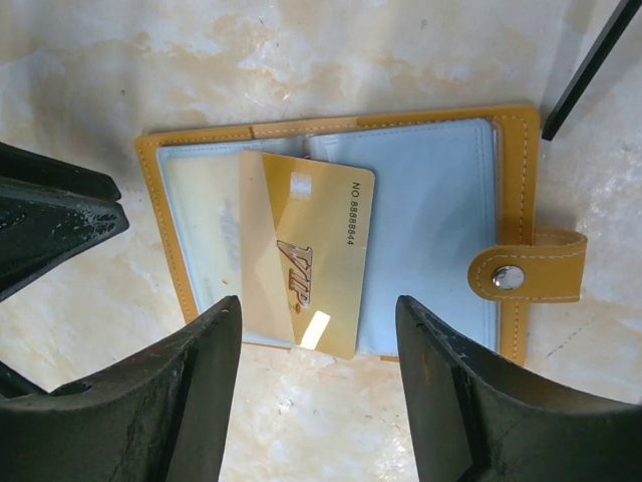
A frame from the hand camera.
Tell me the distance between point <591, 305> and point <213, 362>. (in cm) Digits only. 13
Distance of point <491, 39> from the lens, in cm? Digits only. 13
Distance between point <304, 191> and point <491, 39> please
(in cm) Digits only. 8
Depth check: which is nearer the camera, point <213, 362> or point <379, 140>? point <213, 362>
What is the Euclidean distance between point <379, 140> and point <55, 342>, in cm? Digits only. 26
I'd like to know which is nearer the camera: point <55, 342> or point <597, 351>. point <597, 351>
Give the depth of point <591, 305> relative to the camera. (in cm) Digits only. 15
